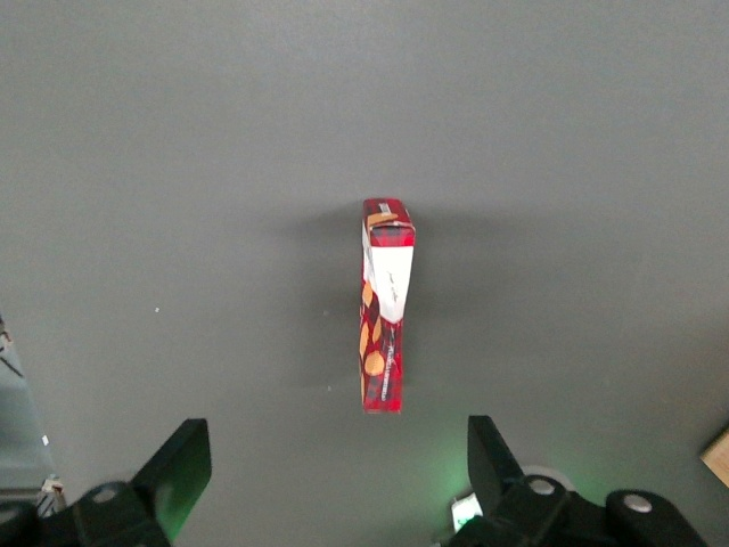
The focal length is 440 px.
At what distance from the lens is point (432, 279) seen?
535mm

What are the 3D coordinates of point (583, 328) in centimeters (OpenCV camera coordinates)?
(27.9, 6.4, 56.8)

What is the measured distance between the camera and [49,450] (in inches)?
24.74

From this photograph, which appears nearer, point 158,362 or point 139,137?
point 139,137

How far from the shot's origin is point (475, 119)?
461 millimetres

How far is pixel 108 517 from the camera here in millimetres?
95

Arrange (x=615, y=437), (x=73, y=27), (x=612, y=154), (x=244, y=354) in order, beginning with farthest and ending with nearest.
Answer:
(x=615, y=437) → (x=244, y=354) → (x=612, y=154) → (x=73, y=27)

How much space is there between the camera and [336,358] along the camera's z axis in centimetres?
57.6

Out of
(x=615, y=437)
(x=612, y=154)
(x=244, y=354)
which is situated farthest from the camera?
(x=615, y=437)

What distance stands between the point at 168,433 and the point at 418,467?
365 mm

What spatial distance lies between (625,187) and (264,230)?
0.411m

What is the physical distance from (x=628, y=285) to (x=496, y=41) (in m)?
0.331

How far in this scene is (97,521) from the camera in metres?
0.094

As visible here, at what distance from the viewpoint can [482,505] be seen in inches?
5.45

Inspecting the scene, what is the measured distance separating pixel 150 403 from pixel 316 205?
362mm

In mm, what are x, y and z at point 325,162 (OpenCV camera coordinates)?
(-46, -126, 476)

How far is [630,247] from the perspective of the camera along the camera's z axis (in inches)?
20.62

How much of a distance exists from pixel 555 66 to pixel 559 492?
45.5 centimetres

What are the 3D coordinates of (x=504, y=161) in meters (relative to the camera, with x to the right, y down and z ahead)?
(0.148, -0.129, 0.480)

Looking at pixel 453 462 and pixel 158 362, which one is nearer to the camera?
pixel 158 362

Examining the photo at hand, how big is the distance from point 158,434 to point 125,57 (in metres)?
0.480

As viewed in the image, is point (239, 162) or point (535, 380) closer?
point (239, 162)

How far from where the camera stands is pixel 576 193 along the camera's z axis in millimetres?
496
